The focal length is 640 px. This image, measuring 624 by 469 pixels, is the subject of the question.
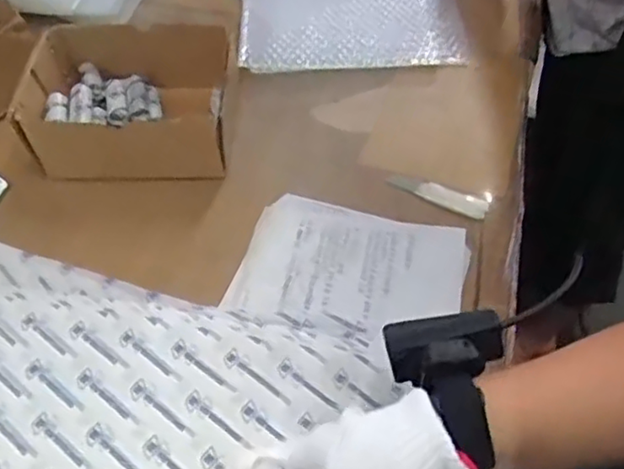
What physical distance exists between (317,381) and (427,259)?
18.1 cm

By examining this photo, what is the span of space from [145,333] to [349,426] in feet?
0.848

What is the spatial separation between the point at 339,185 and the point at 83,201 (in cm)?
27.9

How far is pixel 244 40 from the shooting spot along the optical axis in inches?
31.84

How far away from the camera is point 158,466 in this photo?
486 mm

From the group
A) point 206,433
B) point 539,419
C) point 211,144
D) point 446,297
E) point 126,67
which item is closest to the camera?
point 539,419

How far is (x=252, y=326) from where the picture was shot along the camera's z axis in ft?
1.831

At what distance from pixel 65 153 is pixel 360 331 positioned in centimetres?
35.8

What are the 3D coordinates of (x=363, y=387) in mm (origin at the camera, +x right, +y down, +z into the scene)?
(42, 124, 516)

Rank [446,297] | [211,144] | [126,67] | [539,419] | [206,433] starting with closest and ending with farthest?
[539,419], [206,433], [446,297], [211,144], [126,67]

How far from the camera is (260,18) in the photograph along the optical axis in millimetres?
835

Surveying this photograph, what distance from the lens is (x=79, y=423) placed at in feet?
1.663

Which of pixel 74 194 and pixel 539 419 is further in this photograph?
pixel 74 194

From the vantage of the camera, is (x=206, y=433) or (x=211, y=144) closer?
(x=206, y=433)

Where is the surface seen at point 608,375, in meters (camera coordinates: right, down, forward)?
(0.162, 0.077, 0.345)

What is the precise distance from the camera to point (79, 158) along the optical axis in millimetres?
669

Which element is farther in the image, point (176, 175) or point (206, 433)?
point (176, 175)

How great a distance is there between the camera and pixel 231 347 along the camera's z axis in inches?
21.32

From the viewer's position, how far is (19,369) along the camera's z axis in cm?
53.5

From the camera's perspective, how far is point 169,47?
0.738m

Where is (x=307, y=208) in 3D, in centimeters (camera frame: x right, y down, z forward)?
(-0.5, -2.7, 65.9)

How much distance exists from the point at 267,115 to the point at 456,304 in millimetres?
306

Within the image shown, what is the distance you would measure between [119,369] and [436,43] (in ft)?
1.797
